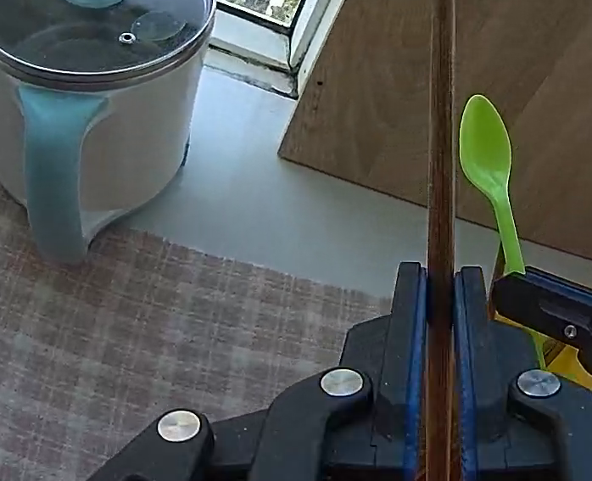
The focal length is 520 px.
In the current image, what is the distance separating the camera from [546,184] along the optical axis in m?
0.450

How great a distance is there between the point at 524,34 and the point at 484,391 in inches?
13.79

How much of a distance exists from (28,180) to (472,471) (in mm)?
256

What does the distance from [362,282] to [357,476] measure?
13.96 inches

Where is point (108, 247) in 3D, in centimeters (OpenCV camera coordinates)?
(-13.9, 0.9, 36.9)

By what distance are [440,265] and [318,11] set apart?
0.399 meters

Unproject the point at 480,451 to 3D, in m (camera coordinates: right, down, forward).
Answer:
(0.026, 0.033, 0.071)

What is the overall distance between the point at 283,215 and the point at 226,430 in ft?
1.169

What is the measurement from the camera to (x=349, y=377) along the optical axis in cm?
8.7

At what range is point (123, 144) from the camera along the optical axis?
30.6cm

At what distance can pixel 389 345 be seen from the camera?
0.314ft

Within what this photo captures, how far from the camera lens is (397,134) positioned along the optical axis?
0.431m

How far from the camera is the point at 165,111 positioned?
316 mm

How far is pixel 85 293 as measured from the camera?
347 mm

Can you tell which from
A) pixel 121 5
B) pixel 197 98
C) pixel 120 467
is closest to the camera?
pixel 120 467

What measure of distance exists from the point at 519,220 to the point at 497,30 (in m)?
0.212

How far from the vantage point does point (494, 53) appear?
362 mm

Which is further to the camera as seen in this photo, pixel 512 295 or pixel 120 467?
pixel 512 295

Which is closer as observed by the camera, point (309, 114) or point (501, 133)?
point (501, 133)

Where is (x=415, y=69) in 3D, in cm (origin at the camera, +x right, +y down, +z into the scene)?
(9.1, -13.3, 38.4)

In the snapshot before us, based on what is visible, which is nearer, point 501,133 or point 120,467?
point 120,467

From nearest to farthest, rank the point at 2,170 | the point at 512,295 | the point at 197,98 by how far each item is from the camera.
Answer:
the point at 512,295
the point at 2,170
the point at 197,98

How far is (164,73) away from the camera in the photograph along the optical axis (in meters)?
0.281
